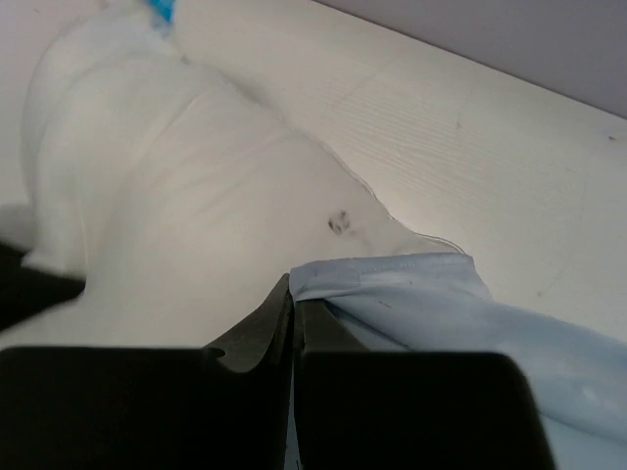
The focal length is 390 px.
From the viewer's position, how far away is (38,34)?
42.1 cm

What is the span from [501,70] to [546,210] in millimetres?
140

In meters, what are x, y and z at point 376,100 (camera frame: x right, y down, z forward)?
(0.060, -0.134, 0.365)

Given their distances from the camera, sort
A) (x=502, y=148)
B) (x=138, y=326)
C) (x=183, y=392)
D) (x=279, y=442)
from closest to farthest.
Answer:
1. (x=183, y=392)
2. (x=279, y=442)
3. (x=138, y=326)
4. (x=502, y=148)

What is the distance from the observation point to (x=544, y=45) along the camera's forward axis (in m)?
0.314

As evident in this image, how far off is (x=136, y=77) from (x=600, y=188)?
399mm

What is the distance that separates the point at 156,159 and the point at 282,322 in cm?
24.2

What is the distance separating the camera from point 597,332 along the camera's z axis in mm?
313

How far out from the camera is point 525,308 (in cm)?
32.1

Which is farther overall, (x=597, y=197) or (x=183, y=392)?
(x=597, y=197)

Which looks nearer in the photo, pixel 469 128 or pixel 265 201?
pixel 265 201

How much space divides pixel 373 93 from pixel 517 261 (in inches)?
7.96

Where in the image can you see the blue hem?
(323, 269)

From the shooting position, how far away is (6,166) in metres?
0.397

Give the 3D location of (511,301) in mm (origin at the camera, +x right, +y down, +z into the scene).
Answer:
(168, 51, 323)

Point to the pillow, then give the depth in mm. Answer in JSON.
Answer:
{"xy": [177, 196], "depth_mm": 289}

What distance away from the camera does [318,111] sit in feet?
1.213

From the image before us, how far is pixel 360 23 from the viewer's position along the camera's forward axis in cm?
38.0

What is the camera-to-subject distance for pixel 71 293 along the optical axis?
0.750 feet
